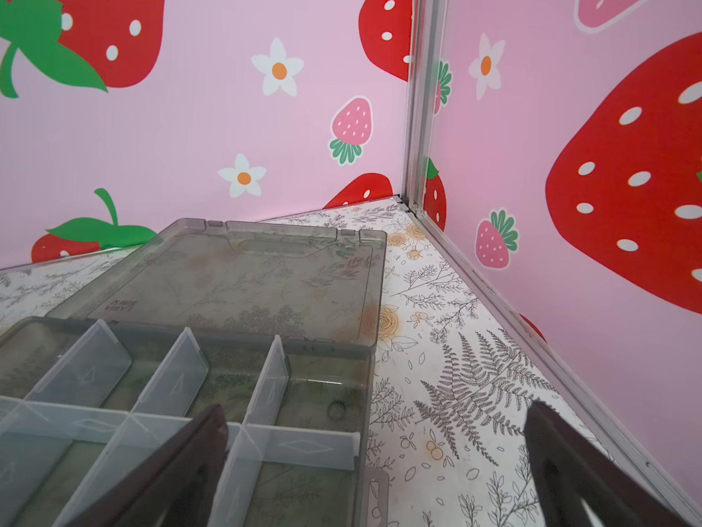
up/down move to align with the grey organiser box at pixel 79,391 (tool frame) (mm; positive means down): 107
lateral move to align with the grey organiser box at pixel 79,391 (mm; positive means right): -228
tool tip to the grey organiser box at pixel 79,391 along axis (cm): 9.9
